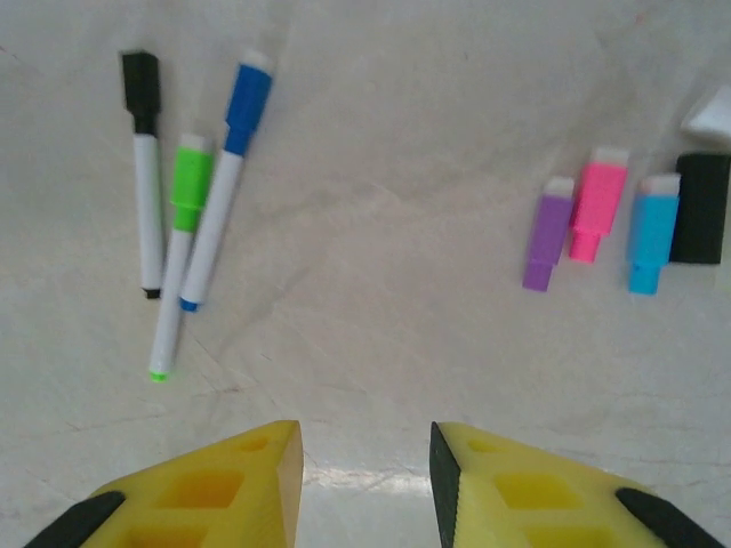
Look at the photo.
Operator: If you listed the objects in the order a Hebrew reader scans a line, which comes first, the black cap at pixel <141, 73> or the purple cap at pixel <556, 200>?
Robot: The purple cap
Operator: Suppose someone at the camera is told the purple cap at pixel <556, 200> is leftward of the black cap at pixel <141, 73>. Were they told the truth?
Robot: No
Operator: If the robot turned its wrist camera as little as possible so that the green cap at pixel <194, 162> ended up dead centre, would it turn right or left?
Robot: Left
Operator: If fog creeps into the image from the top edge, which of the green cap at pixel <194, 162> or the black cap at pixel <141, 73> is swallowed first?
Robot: The black cap
